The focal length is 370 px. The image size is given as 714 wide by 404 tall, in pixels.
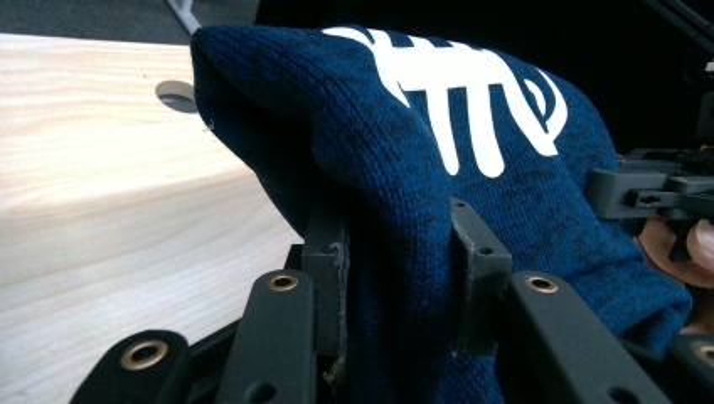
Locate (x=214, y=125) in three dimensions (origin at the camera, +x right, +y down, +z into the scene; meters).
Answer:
(-0.041, -0.022, 0.104)

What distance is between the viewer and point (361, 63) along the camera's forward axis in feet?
0.30

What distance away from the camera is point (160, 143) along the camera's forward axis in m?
0.32

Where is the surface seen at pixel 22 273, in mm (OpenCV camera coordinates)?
(-199, 42, 216)

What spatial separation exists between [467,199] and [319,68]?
6.4 centimetres

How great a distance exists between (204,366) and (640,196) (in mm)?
204

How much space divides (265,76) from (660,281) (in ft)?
0.63

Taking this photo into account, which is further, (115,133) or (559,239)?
(115,133)

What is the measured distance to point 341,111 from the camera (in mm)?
79

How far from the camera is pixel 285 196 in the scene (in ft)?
0.38

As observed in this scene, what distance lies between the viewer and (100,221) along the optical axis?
0.842 feet

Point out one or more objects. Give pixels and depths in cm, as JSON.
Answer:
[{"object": "thick blue knit", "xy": [404, 209], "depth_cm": 7.8}]

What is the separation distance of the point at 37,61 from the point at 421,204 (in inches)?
15.40

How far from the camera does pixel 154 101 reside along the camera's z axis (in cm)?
35.1

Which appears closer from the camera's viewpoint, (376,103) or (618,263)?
(376,103)

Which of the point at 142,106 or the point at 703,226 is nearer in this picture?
the point at 703,226

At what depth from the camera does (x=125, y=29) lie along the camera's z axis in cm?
139.9

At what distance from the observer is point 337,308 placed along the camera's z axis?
0.08 m
